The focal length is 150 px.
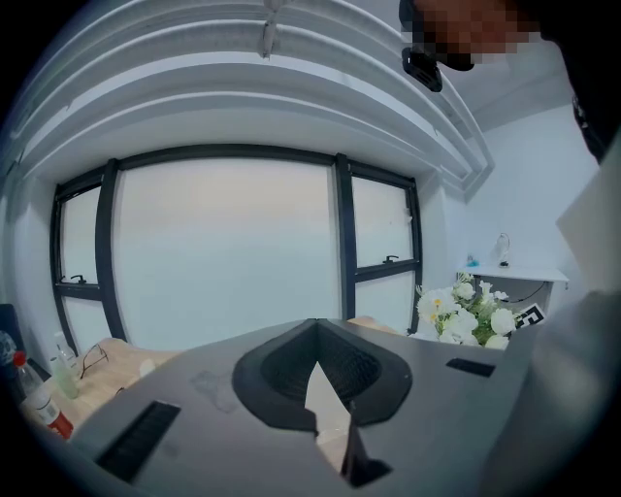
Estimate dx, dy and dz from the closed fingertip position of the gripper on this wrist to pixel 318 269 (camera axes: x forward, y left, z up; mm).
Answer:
(862, -30, -85)

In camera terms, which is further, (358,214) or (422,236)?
(422,236)

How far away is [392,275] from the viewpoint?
3.905ft

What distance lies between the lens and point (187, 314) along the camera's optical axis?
66.8 centimetres

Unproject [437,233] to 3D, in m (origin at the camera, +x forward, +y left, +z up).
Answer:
(1.118, -1.143, 0.141)

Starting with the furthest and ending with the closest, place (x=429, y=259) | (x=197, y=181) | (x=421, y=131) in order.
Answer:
(x=429, y=259) > (x=421, y=131) > (x=197, y=181)

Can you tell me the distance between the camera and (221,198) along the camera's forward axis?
756mm

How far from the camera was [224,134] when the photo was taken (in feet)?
2.029

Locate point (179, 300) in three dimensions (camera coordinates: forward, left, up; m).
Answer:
(0.655, 0.772, -0.301)

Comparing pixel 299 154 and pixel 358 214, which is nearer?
pixel 299 154

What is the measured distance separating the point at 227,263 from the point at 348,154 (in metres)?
1.081

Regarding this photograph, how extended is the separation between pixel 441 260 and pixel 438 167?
880 millimetres

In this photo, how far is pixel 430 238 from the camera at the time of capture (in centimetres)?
118.6

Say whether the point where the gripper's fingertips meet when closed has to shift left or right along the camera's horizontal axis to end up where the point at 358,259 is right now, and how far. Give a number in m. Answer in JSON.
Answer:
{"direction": "right", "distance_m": 0.328}

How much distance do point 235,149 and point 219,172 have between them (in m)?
0.165

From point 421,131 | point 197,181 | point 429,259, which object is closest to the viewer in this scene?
point 197,181

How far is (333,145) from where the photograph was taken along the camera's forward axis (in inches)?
32.84

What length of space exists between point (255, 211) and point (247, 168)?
28.6 centimetres

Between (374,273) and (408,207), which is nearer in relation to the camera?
(374,273)

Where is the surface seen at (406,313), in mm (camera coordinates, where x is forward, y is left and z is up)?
(1297, -956, -663)

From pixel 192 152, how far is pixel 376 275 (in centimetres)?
150.6

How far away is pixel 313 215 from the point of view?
0.964 meters

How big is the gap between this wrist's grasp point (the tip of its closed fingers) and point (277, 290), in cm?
81.9

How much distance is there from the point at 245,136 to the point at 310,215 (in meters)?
0.627

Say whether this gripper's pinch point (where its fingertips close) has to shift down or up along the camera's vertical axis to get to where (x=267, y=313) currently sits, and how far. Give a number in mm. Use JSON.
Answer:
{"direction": "down", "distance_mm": 345}

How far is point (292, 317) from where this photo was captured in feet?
2.959

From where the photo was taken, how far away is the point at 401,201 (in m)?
1.247
